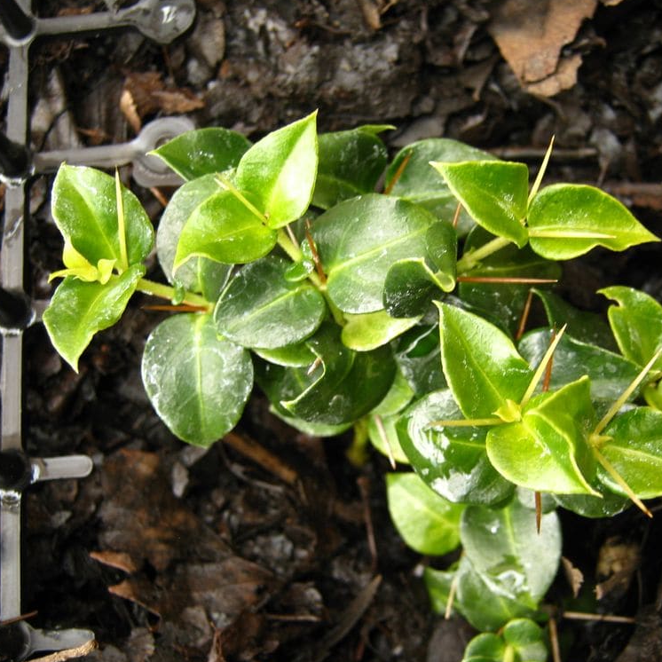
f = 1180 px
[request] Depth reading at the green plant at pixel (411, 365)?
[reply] 16.5 cm
